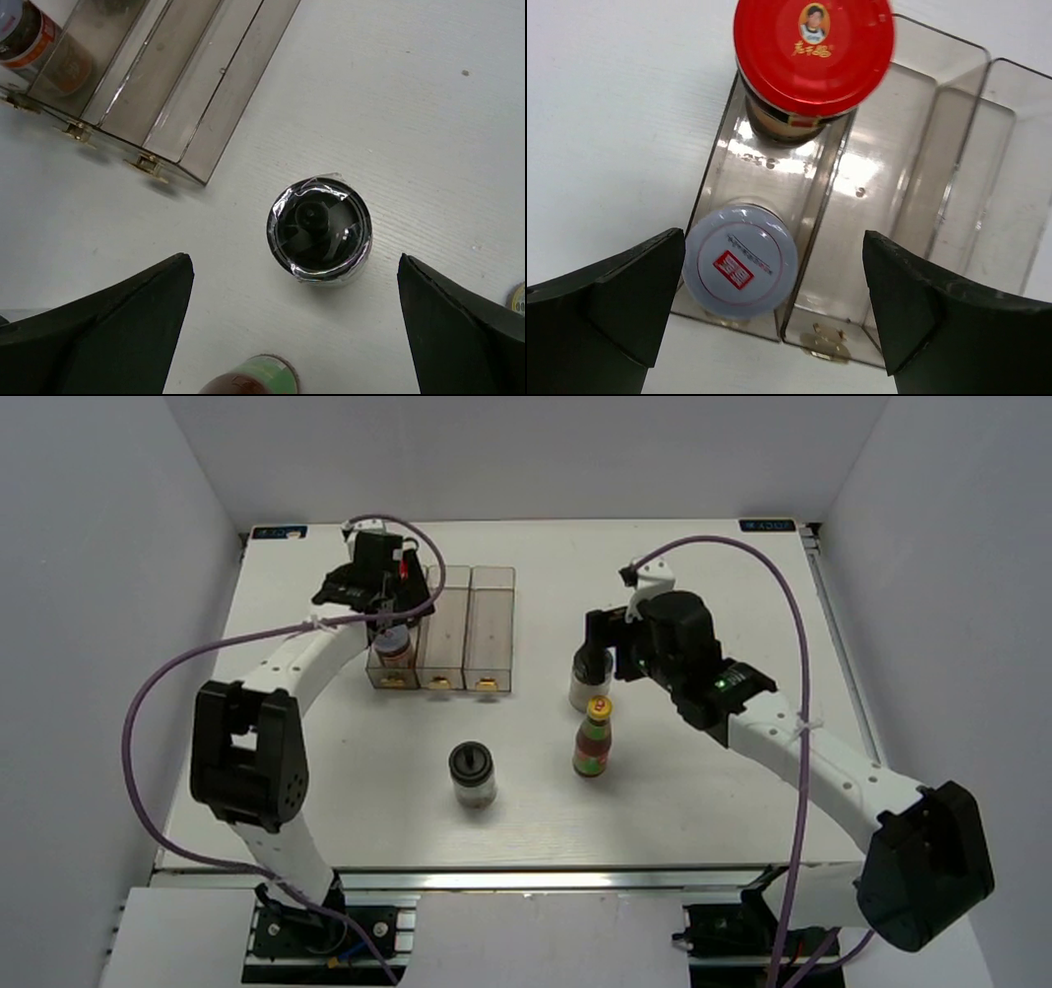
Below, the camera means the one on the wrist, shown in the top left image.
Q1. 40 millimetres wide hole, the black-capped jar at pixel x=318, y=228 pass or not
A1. No

